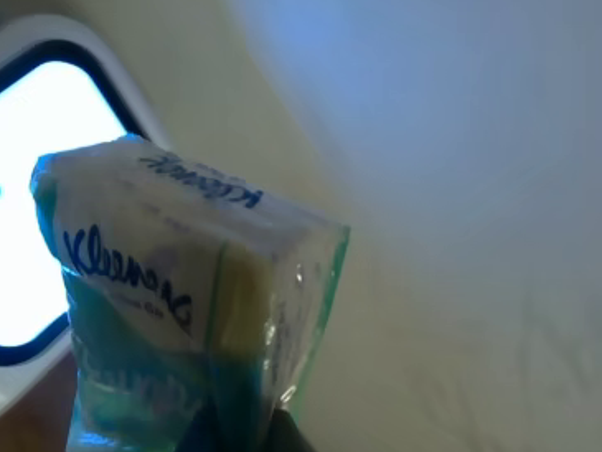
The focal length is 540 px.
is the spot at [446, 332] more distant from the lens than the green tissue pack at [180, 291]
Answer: yes
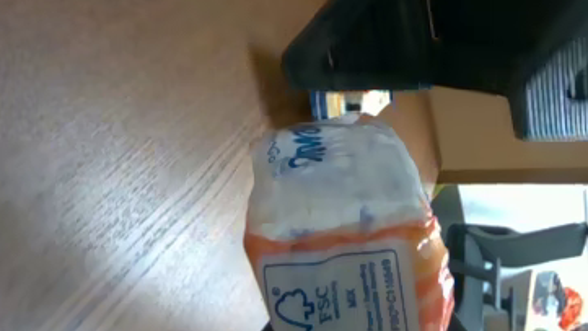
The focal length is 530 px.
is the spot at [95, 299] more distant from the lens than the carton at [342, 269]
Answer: yes
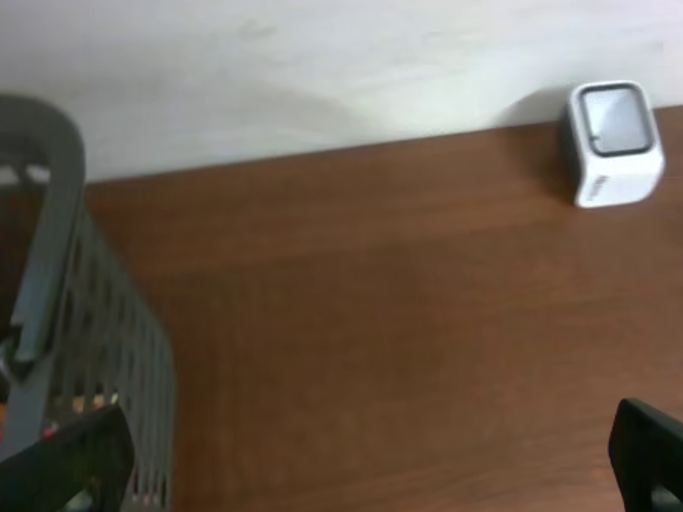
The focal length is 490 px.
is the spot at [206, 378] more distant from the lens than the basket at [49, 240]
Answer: yes
